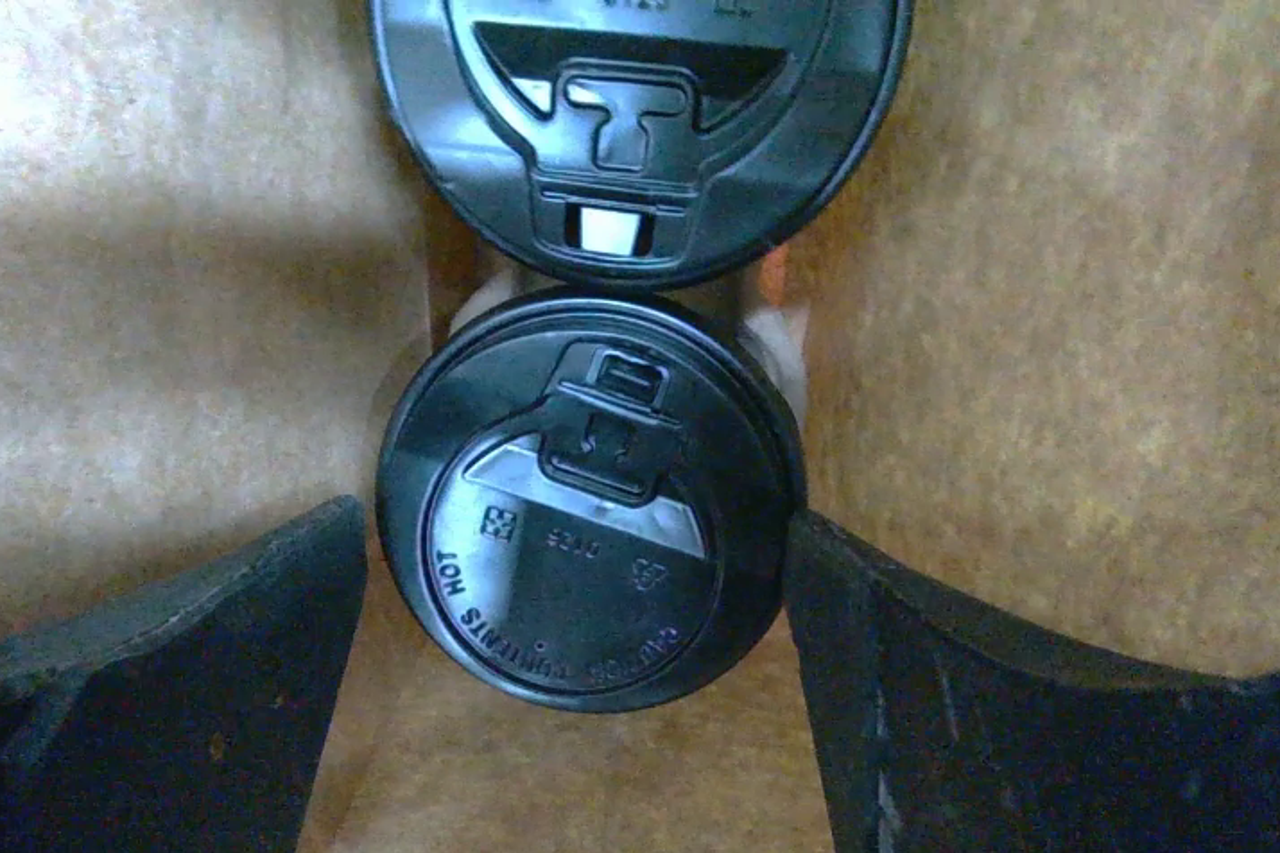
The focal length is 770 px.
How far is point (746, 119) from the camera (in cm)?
12.7
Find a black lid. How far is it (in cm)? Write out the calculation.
Location: (639, 133)
Edge pixels: (411, 145), (866, 145)
Span in the image = 866 - 411 = 455 px
Physical span ≈ 7.7 cm
Distance from the camera = focal length · physical span / span in the image = 770 · 7.7 / 455 = 13.0 cm
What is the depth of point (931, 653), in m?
0.080
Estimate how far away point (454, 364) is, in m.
0.139
